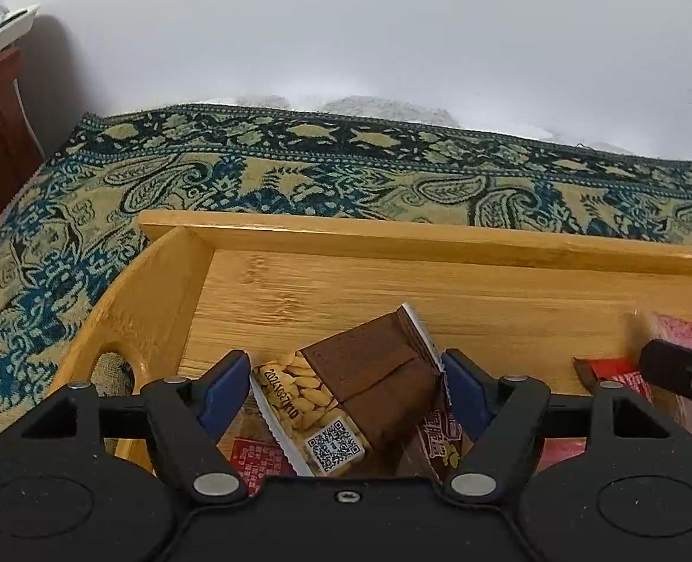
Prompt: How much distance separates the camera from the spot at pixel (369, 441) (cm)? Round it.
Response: About 13 centimetres from the camera.

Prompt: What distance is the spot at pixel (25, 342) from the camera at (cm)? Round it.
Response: Around 19 centimetres.

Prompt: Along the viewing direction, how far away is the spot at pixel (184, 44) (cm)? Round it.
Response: About 35 centimetres from the camera.

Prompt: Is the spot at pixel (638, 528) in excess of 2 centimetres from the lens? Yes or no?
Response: Yes

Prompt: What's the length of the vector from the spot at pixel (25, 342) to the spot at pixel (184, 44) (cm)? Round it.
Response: I'd say 30 centimetres.

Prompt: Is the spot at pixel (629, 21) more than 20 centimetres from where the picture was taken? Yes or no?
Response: Yes

